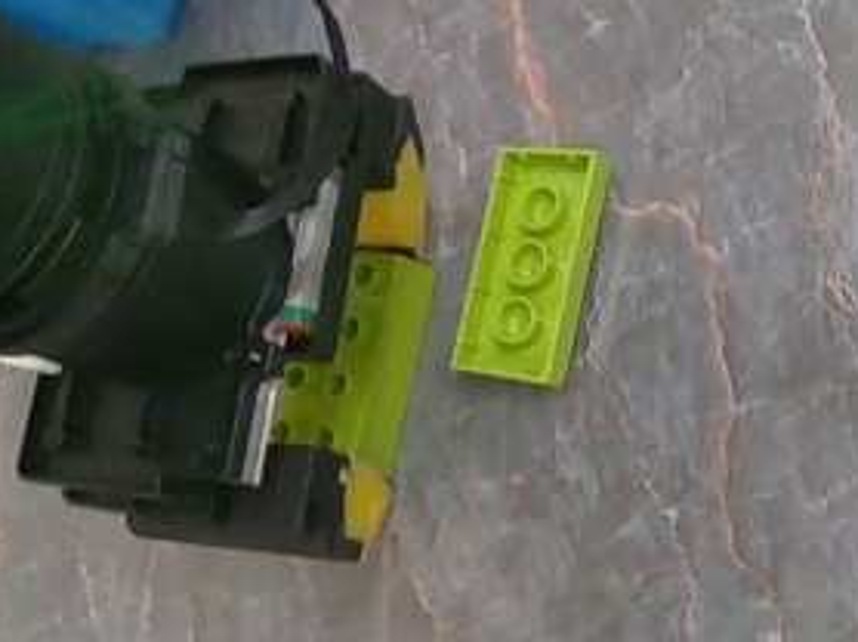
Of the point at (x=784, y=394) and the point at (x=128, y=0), the point at (x=784, y=394) is lower.
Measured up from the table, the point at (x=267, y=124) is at 94 millimeters.
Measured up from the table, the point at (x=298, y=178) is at 94 millimeters.
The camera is 281 millimeters above the table.
